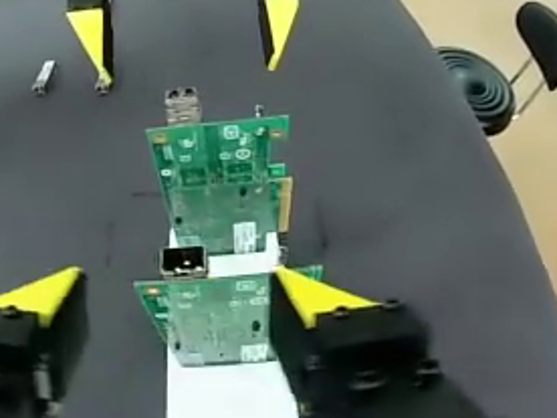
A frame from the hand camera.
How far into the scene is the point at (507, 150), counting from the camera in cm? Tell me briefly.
The depth is 138 centimeters.
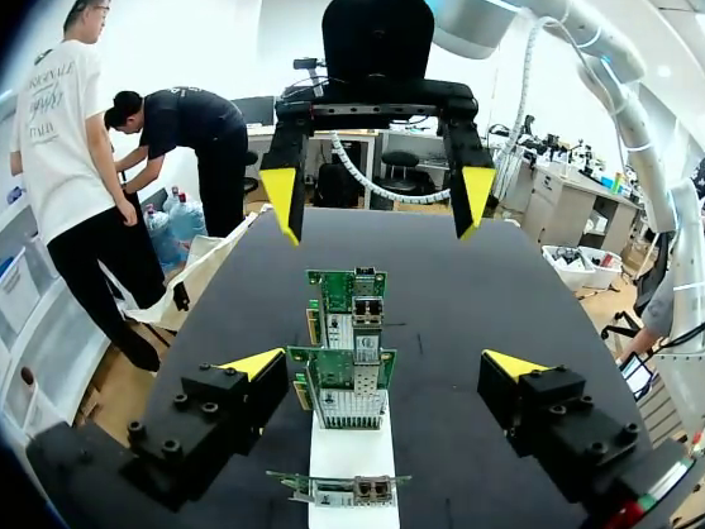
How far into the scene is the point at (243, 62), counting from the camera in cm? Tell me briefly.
The depth is 224 centimeters.
